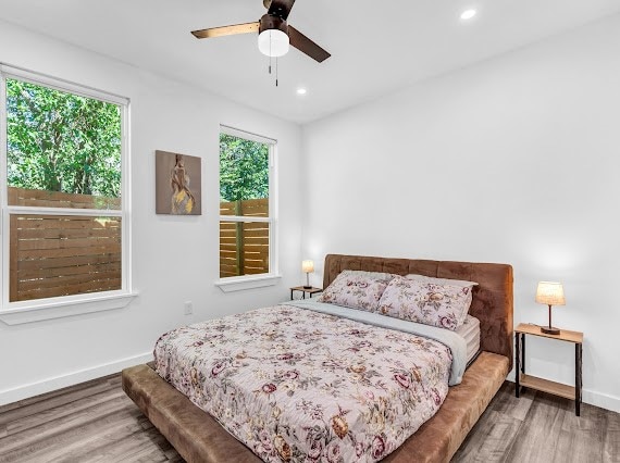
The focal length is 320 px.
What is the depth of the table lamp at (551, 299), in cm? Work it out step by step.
Edges: (550, 281), (550, 334)
Real size ≈ 39.3 cm
Size in the image = 334 - 281 = 53 px
Distance = focal length * real size / size in the image = 320 * 39.3 / 53 = 237.3 cm
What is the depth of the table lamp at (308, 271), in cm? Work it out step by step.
Edges: (307, 259), (309, 288)
Real size ≈ 39.0 cm
Size in the image = sqrt((309 - 307)^2 + (288 - 259)^2) = 29 px
Distance = focal length * real size / size in the image = 320 * 39.0 / 29 = 430.3 cm
